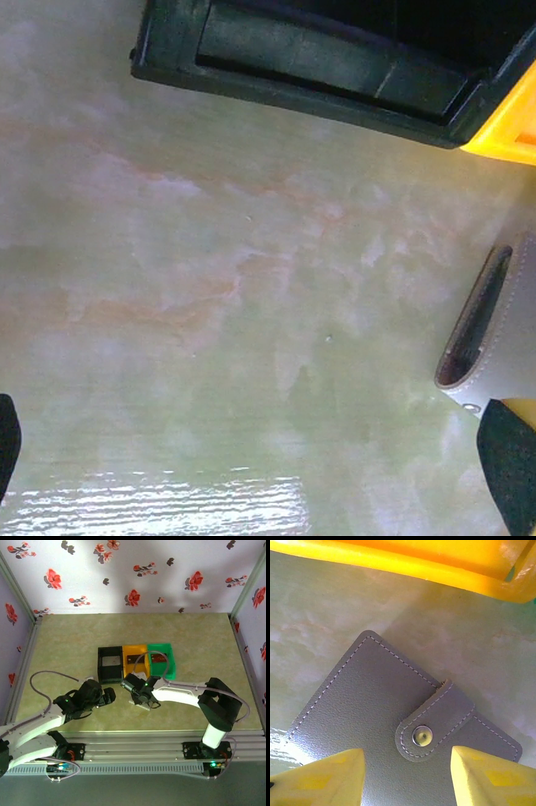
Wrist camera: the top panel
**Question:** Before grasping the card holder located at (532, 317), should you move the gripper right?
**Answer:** Yep.

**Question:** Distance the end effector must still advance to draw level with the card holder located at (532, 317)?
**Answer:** 89 mm.

